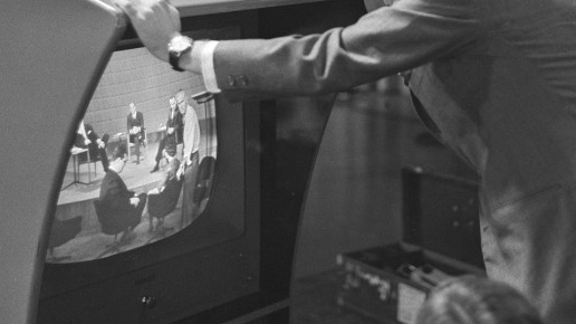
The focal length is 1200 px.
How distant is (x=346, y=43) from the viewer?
5.48 feet

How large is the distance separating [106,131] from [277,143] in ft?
1.40

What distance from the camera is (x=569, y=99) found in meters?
1.79

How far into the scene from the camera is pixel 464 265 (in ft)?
8.15

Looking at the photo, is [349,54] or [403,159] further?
[403,159]

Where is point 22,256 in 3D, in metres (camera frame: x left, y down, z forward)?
(0.40, 0.14, 1.82)

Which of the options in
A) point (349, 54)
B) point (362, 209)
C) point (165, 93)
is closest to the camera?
point (349, 54)

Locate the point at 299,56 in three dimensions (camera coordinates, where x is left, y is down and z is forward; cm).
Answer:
(-2, -15, 168)

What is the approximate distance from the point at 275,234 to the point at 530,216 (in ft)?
2.20

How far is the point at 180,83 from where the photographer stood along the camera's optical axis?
202cm

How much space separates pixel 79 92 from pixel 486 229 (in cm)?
65

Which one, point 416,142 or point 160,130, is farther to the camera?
point 416,142

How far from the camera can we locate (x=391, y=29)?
1.67 meters

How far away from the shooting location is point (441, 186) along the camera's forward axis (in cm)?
269

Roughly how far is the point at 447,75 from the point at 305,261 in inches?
37.8

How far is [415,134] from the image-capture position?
243 cm

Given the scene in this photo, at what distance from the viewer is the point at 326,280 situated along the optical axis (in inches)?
104

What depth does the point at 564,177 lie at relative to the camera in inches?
70.2

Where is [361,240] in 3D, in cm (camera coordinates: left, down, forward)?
(-18, 19, 289)

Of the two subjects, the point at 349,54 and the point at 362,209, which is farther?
the point at 362,209

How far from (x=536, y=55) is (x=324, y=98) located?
1.84 ft

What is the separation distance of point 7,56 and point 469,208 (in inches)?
45.2

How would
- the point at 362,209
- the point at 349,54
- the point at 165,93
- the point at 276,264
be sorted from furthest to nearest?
the point at 362,209 → the point at 276,264 → the point at 165,93 → the point at 349,54
